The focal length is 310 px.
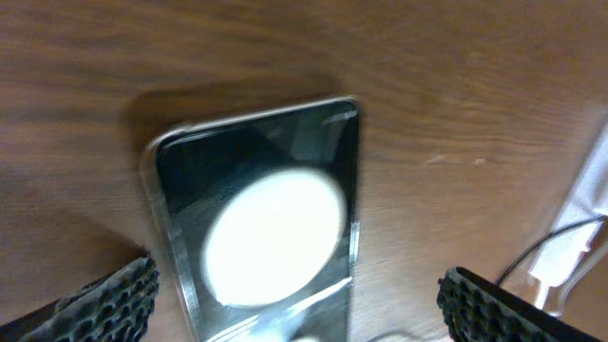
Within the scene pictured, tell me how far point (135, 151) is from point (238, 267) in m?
0.050

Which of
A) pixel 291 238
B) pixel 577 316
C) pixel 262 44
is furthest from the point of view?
pixel 577 316

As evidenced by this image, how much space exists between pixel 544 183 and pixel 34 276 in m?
0.351

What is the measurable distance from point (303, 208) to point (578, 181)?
36.9 cm

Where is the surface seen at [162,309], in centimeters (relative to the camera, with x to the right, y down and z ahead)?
(-5.0, 4.8, 10.7)

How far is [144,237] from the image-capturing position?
0.094 meters

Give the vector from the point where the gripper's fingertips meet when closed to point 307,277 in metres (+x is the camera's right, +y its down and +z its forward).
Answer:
(0.002, 0.010, 0.033)

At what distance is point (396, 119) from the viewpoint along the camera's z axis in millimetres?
135

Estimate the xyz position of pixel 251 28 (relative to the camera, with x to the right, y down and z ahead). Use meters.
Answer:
(-0.015, -0.041, 0.087)

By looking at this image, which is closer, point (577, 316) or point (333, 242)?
point (333, 242)

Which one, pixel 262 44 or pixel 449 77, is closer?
pixel 262 44

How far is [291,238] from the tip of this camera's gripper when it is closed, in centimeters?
2.1

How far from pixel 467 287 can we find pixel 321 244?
0.055 metres

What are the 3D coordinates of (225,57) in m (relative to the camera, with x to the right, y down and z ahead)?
(-0.022, -0.032, 0.087)

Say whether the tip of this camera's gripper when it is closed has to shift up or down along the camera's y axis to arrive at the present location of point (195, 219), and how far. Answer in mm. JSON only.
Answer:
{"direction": "up", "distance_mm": 19}

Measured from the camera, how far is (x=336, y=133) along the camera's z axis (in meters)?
0.107

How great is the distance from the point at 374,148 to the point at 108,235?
0.337 feet

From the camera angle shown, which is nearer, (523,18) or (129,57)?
(129,57)

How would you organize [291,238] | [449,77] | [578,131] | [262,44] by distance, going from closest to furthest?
[262,44] < [291,238] < [449,77] < [578,131]

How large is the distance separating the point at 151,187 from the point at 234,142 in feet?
0.082

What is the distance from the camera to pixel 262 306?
120 mm

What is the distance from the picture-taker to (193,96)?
86 millimetres

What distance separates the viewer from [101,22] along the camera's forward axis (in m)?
0.069

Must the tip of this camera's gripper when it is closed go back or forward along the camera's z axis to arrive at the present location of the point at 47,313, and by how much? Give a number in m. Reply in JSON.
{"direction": "back", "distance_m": 0.033}

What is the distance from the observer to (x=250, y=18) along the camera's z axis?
8.6cm

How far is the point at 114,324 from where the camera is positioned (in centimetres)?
7.7

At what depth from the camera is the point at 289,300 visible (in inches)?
4.99
